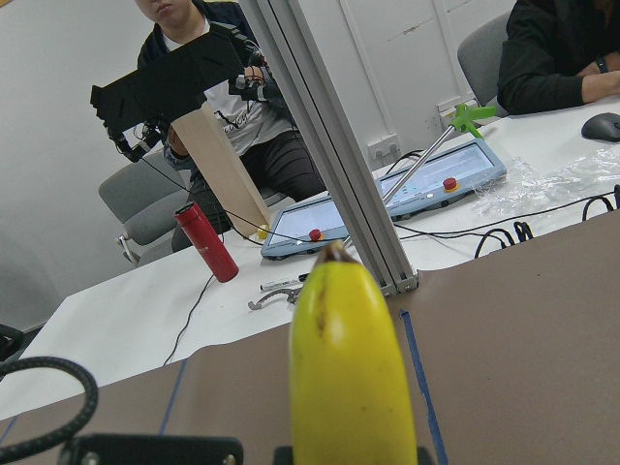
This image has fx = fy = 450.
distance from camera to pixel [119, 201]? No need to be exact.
247cm
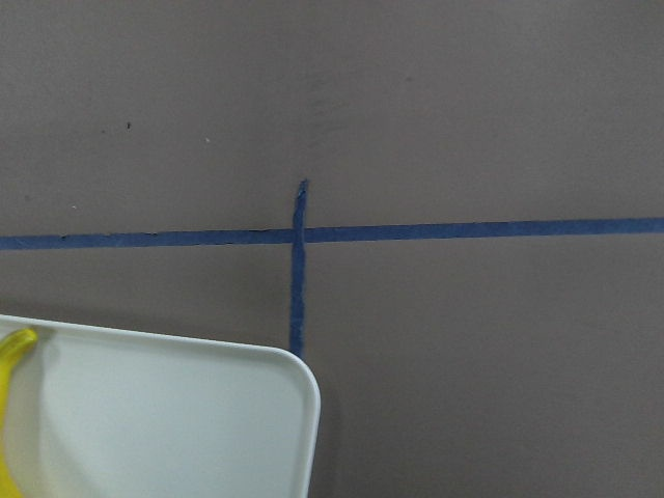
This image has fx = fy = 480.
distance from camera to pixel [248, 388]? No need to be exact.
31cm
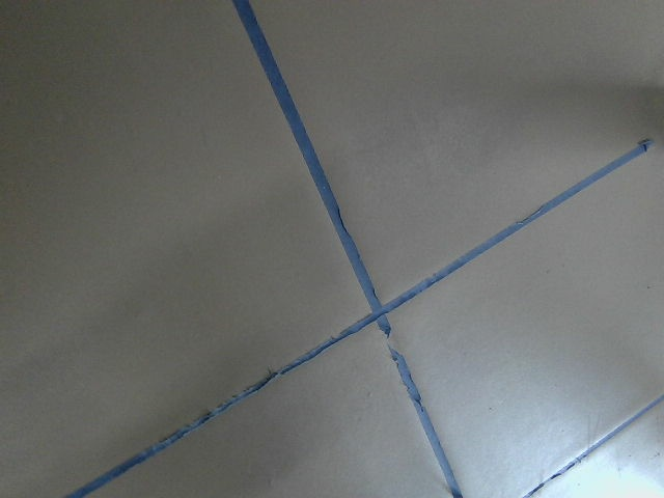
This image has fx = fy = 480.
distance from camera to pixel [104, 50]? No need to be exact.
30cm
